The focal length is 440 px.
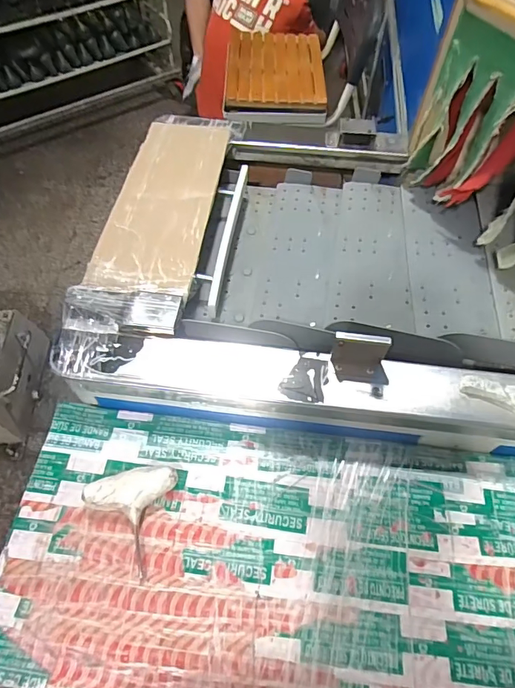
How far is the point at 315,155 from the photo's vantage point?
861mm

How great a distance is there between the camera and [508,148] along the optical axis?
2.016ft

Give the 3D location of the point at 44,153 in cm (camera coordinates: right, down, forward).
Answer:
(-91.6, -81.7, 189.1)

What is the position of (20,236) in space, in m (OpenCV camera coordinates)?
(-0.900, -0.407, 1.672)

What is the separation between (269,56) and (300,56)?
8.8 centimetres

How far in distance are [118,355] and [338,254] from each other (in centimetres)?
39.7

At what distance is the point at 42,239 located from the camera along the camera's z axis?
5.493 feet

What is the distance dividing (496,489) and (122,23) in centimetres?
215.0

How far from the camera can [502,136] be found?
61.6 cm

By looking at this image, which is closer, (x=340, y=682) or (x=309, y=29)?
(x=340, y=682)

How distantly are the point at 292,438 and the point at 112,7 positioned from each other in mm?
2017

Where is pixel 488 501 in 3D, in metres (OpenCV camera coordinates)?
(0.293, 0.200, 0.558)

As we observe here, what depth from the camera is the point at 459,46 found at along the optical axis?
0.627m

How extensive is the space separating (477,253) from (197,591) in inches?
25.91

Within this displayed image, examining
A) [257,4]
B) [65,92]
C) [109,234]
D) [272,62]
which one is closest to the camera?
[109,234]

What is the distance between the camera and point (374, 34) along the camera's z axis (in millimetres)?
1027

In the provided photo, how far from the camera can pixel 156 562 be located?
0.524 meters

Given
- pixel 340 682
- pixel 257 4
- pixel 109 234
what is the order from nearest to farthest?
pixel 340 682
pixel 109 234
pixel 257 4

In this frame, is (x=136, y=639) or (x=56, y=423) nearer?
(x=136, y=639)

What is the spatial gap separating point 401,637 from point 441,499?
163 millimetres

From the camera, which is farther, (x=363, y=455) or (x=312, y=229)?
(x=312, y=229)

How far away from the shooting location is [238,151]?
2.816 ft

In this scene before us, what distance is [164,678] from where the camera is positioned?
46.7cm
